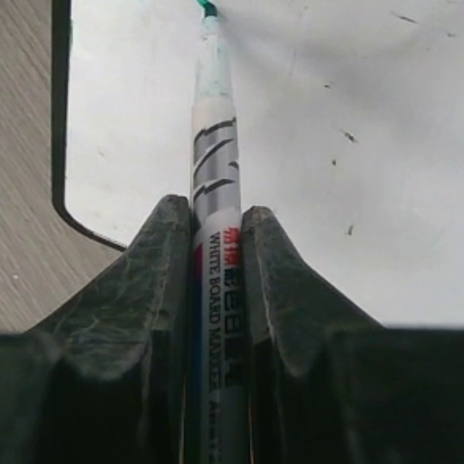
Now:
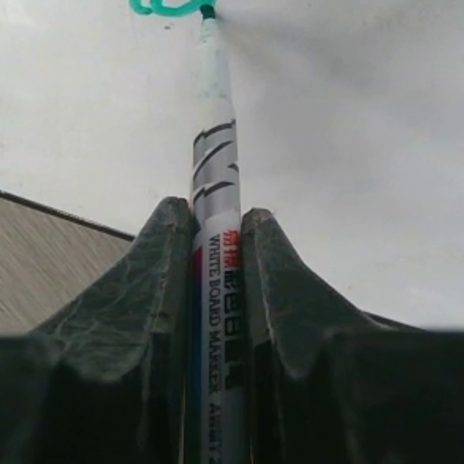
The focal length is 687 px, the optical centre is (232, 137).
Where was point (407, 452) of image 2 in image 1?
on the gripper
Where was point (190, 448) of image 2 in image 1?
on the gripper
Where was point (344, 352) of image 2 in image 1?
on the gripper
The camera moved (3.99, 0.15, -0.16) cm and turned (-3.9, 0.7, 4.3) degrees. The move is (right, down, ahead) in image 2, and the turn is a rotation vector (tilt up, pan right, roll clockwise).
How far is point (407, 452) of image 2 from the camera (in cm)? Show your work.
In image 1: it moves with the camera, so can't triangulate
Estimated depth ≈ 3.2 cm
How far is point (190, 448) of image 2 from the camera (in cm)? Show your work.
In image 1: it moves with the camera, so can't triangulate
Estimated depth ≈ 9.9 cm
